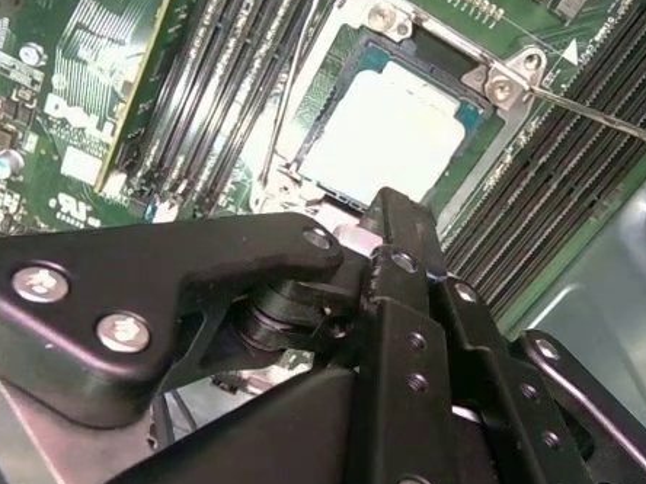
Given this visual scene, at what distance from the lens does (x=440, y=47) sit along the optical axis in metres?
0.19

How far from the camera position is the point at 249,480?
66mm

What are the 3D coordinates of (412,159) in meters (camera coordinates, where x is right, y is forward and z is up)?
(0.032, 0.205, 0.030)

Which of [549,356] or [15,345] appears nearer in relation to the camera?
[15,345]

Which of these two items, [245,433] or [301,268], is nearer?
[245,433]

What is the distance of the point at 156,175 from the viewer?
0.720 feet

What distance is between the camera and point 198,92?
207 mm

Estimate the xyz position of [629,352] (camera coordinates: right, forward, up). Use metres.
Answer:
(0.100, 0.181, -0.036)

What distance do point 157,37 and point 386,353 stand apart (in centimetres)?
12.7

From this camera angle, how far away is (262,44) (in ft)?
0.65

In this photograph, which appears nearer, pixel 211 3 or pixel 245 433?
pixel 245 433

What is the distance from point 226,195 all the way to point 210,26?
0.206 feet

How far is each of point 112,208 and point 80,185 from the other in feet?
0.05

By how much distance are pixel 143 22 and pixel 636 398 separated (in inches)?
7.92

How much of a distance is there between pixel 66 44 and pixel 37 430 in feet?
0.57

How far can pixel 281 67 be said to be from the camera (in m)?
0.20

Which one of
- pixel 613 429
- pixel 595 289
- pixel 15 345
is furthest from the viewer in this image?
pixel 595 289

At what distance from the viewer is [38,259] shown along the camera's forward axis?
0.254 ft

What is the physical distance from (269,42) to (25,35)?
0.09m

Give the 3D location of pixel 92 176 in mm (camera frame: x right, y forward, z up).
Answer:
(-90, 230, 26)

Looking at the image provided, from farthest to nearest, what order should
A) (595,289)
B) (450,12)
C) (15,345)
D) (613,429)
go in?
(595,289), (450,12), (613,429), (15,345)

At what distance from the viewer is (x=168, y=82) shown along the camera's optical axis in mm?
205

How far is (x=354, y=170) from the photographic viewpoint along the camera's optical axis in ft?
0.69
